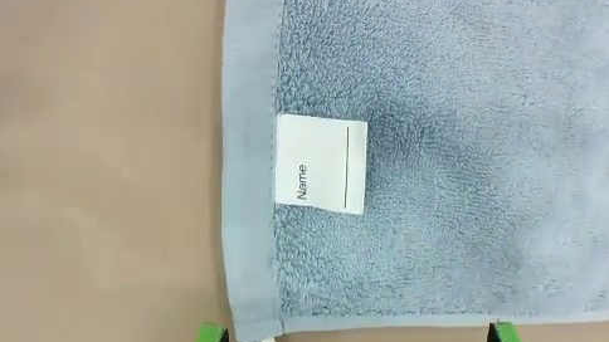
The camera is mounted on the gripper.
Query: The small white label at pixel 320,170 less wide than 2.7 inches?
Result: Yes.
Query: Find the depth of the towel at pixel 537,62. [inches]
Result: 5.9 inches.
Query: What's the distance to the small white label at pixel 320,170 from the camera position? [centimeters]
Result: 15.8 centimeters.
